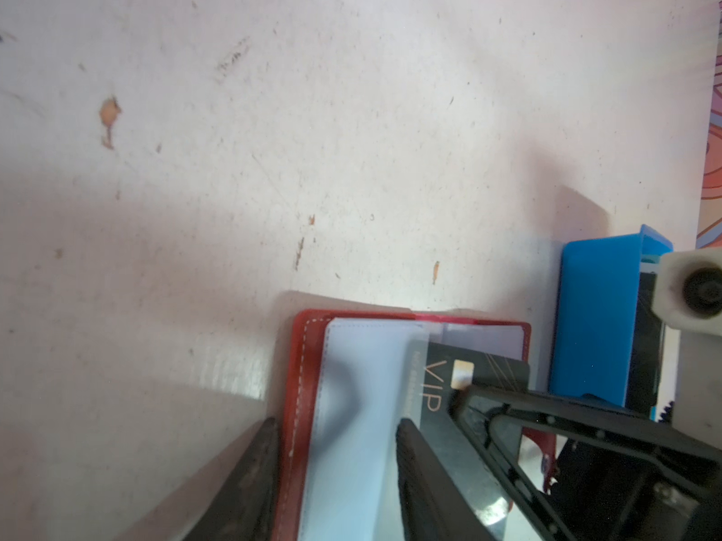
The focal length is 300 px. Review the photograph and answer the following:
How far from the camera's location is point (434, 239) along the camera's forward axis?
0.135 metres

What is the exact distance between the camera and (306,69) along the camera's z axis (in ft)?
0.304

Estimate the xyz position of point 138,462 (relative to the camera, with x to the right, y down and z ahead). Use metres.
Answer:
(-0.057, 0.046, 0.074)

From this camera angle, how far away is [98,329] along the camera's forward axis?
67mm

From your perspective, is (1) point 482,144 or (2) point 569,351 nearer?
(1) point 482,144

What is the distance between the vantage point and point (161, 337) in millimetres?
75

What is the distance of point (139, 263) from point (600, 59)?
12.69 inches

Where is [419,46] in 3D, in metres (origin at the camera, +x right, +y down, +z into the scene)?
(0.023, -0.083, 0.121)

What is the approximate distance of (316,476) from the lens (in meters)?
0.098

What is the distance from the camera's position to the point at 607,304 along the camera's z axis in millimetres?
192

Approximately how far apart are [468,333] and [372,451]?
2.56 inches

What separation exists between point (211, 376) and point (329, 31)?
10.6 centimetres

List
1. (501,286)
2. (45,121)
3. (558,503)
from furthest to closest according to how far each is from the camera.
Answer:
(501,286) > (558,503) > (45,121)

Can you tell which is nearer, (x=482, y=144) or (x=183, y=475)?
(x=183, y=475)

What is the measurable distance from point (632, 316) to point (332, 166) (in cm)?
18.9

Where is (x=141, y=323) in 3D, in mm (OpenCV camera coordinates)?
(-55, 12, 72)

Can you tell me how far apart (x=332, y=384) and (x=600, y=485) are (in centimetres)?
11.6

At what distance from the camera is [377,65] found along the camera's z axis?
109 millimetres

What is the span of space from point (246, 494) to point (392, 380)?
0.063 meters

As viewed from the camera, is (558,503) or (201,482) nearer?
(201,482)

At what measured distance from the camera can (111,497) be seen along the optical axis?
7.1 centimetres

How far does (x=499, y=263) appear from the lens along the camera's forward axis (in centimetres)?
17.0

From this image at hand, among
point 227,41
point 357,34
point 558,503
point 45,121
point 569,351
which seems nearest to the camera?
point 45,121
